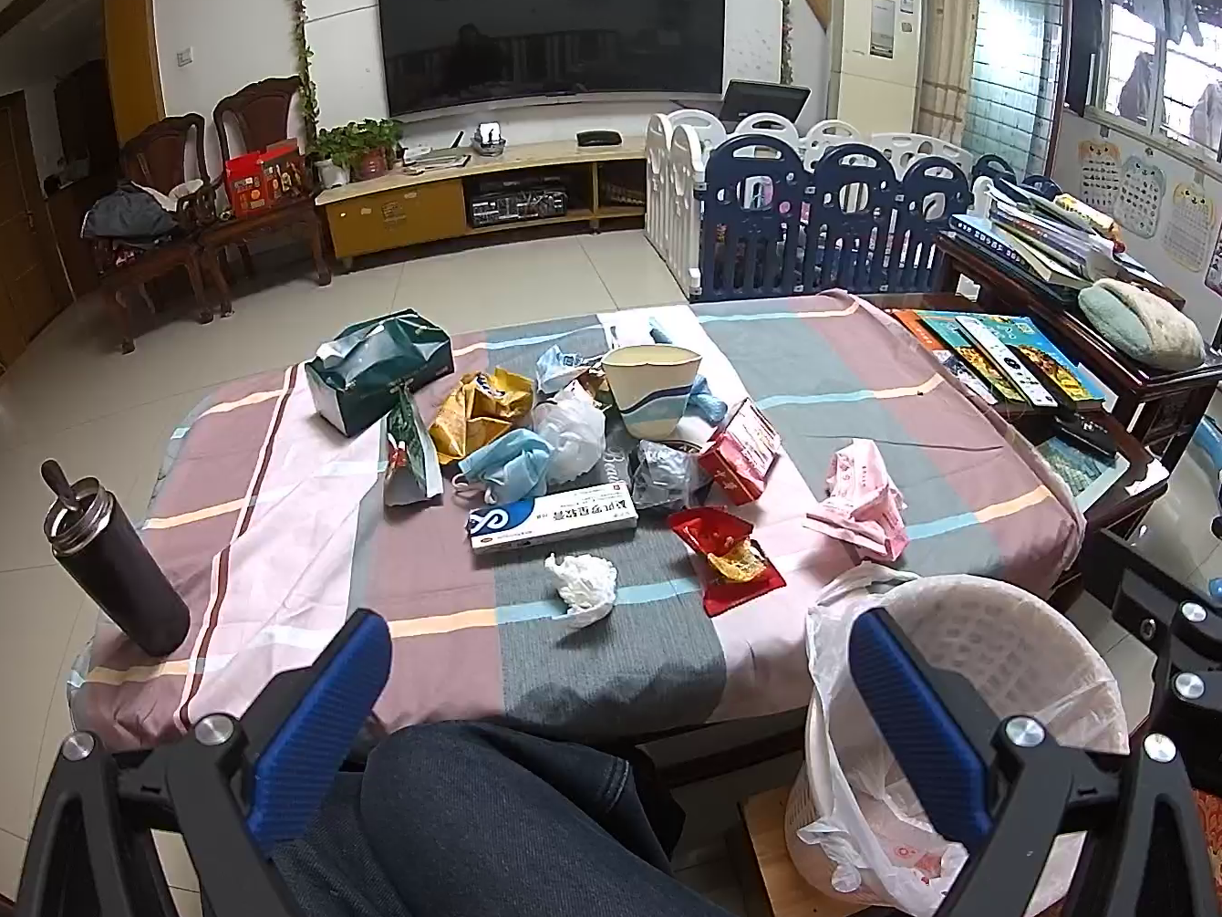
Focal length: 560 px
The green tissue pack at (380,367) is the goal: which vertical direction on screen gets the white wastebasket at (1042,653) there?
up
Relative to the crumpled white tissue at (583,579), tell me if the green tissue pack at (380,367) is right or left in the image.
left
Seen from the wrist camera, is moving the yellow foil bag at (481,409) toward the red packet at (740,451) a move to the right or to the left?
right
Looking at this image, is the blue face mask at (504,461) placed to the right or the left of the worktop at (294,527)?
right
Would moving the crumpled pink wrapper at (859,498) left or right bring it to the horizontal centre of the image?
left
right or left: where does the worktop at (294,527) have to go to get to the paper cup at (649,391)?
right
